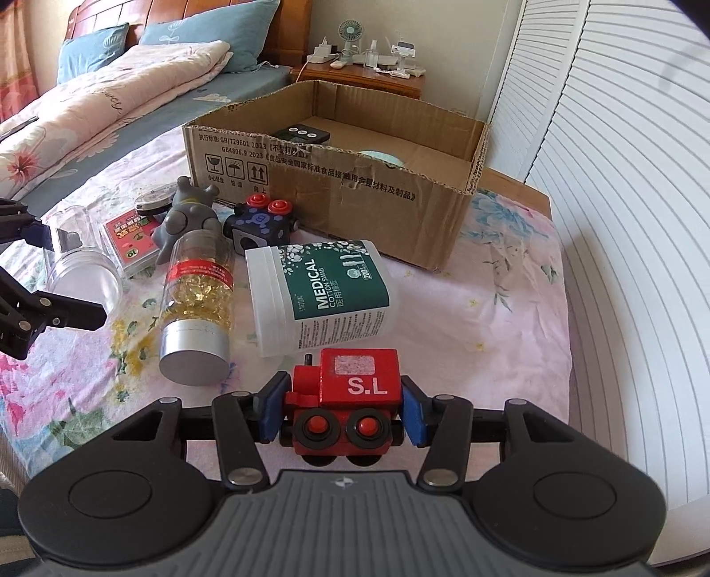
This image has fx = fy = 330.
distance from camera to the red toy train at (351,400)? Give it in cm.
It's about 11.0 centimetres away.
How far off is the surface at (622,329) from whoever took this picture? Give it in cm.
Looks like 29.0 centimetres.
What's the camera depth reading for the cardboard box at (337,213)? Give it in cm.
24.8 centimetres from the camera.
